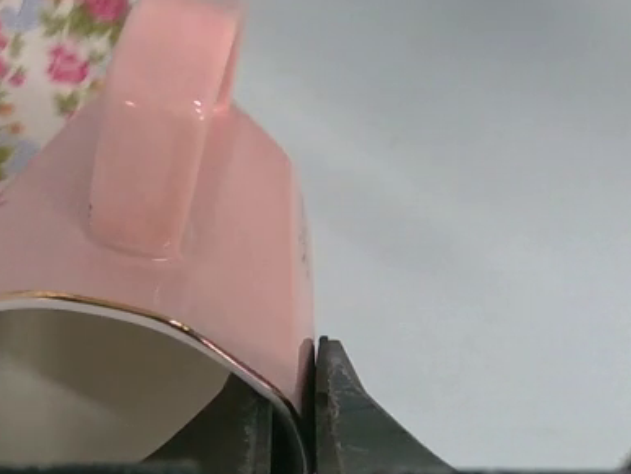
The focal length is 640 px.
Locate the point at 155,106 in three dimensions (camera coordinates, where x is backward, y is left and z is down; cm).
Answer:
(-9.3, 2.3, -1.9)

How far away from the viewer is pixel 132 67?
9.3cm

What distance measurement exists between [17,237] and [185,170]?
0.116ft

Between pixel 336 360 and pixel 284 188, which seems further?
pixel 284 188

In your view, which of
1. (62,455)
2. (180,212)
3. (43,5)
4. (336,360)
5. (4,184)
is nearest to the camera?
(180,212)

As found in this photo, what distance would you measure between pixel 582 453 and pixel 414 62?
0.26m

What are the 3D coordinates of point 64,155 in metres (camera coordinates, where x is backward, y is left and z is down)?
(-0.132, 0.052, -0.017)

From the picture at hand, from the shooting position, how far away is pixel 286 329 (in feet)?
0.39

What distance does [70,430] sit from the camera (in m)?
0.15

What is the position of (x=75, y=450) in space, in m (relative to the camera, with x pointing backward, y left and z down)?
(-0.147, 0.057, 0.051)

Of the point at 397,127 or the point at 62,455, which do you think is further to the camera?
the point at 397,127

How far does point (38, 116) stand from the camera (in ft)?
1.04

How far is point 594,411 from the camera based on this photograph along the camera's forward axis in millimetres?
379

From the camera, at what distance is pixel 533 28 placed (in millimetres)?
320

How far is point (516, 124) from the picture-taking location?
33.2cm

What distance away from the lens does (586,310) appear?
361 mm

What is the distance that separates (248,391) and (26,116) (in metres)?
0.26

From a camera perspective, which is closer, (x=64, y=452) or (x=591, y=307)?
(x=64, y=452)

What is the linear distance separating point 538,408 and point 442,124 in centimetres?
18.0

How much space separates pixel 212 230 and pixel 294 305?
2.2 cm

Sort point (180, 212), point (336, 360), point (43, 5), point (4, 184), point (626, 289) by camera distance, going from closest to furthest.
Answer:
1. point (180, 212)
2. point (336, 360)
3. point (43, 5)
4. point (4, 184)
5. point (626, 289)

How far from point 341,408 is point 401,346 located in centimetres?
27.0

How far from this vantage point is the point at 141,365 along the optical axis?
0.15 metres
